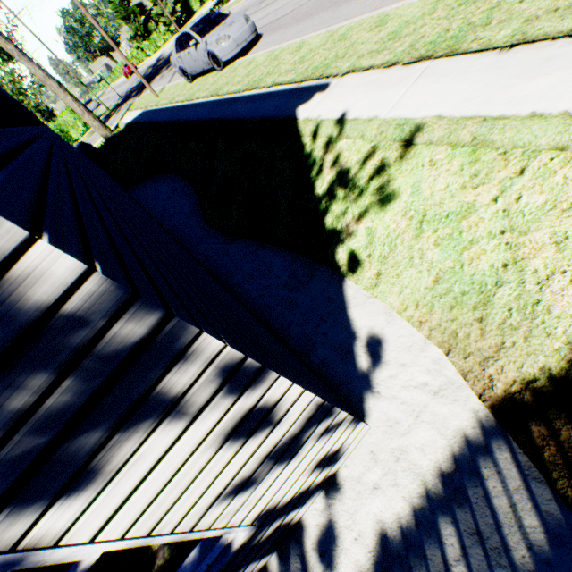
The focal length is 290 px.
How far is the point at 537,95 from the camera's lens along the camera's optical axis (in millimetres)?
2779

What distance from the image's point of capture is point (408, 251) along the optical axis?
3.40 m

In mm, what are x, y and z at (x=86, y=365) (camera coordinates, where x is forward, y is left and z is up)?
(1042, 728, -291)

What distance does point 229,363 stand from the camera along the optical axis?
1452 millimetres

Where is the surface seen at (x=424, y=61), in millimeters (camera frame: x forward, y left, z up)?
(4121, -2003, 3239)

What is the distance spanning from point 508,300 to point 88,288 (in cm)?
312

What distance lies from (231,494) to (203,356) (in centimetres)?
128

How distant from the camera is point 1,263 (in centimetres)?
79

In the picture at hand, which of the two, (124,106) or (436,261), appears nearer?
(436,261)

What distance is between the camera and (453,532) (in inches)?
91.0

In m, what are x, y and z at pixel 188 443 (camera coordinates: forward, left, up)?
(1.52, 0.52, -0.84)

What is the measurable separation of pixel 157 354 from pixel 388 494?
265 cm

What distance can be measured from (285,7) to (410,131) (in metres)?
12.7

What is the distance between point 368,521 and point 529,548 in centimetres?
118

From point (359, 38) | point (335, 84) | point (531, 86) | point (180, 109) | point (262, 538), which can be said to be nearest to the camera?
point (262, 538)

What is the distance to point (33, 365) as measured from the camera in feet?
3.09

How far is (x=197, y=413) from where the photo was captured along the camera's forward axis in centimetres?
147

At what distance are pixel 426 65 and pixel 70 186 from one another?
471 cm

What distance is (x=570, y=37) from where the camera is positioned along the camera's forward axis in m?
2.95

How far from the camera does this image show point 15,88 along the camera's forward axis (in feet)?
110

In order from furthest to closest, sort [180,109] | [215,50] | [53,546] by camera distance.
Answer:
1. [180,109]
2. [215,50]
3. [53,546]

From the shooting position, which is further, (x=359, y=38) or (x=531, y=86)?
(x=359, y=38)

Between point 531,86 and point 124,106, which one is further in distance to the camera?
point 124,106
